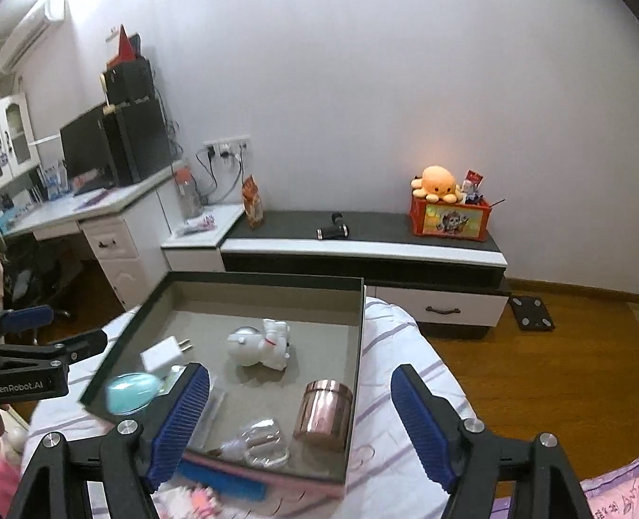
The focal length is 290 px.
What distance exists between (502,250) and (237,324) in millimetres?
1466

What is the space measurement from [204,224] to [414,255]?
897 mm

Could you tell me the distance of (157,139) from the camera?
1.126 meters

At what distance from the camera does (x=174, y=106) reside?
3.820 feet

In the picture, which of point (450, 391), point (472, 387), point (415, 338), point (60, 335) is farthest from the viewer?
point (60, 335)

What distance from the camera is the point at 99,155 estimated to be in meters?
1.155

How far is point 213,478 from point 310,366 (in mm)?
159

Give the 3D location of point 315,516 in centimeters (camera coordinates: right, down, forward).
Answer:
(0.2, 20.7, 16.8)

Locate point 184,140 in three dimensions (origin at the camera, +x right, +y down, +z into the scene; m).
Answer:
(-0.659, -0.620, 1.266)

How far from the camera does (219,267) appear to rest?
1186 mm

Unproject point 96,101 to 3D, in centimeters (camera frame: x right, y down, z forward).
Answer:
(-125.5, -98.5, 113.4)

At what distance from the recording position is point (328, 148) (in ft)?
4.023

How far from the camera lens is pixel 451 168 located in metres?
1.181

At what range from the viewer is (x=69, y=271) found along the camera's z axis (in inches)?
68.42

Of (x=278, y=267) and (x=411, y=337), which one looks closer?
(x=411, y=337)

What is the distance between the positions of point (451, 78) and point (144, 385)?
1.373m

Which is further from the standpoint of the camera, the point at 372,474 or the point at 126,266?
the point at 126,266

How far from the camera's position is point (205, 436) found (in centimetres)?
22.9

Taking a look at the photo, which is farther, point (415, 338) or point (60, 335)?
point (60, 335)

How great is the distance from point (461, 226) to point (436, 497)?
109.8 centimetres

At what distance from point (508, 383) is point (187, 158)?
1.810m

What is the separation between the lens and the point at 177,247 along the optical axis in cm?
115.5

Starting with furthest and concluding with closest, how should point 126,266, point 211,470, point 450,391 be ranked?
point 126,266, point 450,391, point 211,470
